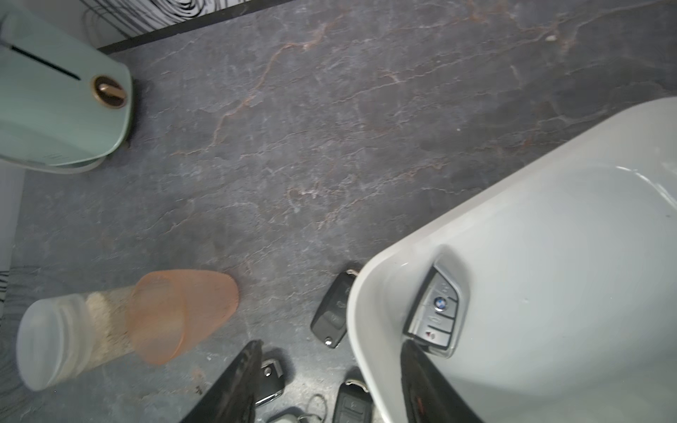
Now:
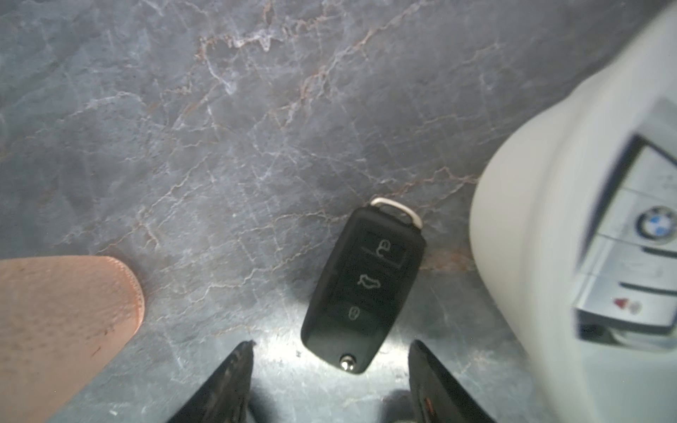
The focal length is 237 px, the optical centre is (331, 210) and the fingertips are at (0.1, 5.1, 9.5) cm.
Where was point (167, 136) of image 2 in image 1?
[265, 224]
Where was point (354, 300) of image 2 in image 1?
[334, 312]
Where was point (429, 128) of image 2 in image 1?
[376, 243]
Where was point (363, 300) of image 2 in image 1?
[338, 312]
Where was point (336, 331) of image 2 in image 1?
[325, 325]
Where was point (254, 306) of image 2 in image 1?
[290, 311]
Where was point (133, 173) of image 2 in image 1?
[246, 238]
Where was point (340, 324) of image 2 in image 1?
[327, 322]
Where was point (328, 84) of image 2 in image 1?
[337, 217]
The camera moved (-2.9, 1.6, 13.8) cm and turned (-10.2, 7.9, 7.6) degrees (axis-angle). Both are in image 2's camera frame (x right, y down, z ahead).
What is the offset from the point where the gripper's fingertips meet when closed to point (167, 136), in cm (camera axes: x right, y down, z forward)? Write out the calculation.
In image 1: (265, 224)
Lens distortion: small
With the camera's turn undone = (265, 224) rotated by (10.2, -7.9, -7.6) degrees = (228, 193)
Parallax in x = 228 − 167 = 61 px
Pixels from centre = 228 − 331 = -103 px
Depth = (focal length × move right − pixels from centre × move ahead) / parallax = (237 × (-2.9) − (-103) × 13.8) / 61 = (-687.3 − (-1421.4)) / 61 = 734.1 / 61 = 12.0 cm
Right of the camera ≈ -8.3 cm
Down from the camera ≈ -3.5 cm
From the fingertips = (right, down, depth) − fingertips = (-8.3, -3.5, 12.0) − (0.1, 5.1, 9.5) = (-8.4, -8.6, 2.5) cm
Between the fingers? no
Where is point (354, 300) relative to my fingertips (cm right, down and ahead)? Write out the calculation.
In image 1: (334, 312)
Lens distortion: small
With the camera's turn undone = (334, 312) rotated by (10.2, -7.9, -7.6) degrees = (312, 266)
Parallax in x = 312 − 354 = -42 px
Pixels from centre = 312 − 331 = -19 px
Depth = (focal length × move right − pixels from centre × move ahead) / parallax = (237 × (-2.9) − (-19) × 13.8) / (-42) = (-687.3 − (-262.2)) / (-42) = -425.1 / (-42) = 10.1 cm
Right of the camera ≈ 1.0 cm
Down from the camera ≈ 3.6 cm
From the fingertips = (right, down, depth) − fingertips = (1.0, 3.6, 10.1) − (0.1, 5.1, 9.5) = (0.9, -1.5, 0.6) cm
Between the fingers? maybe
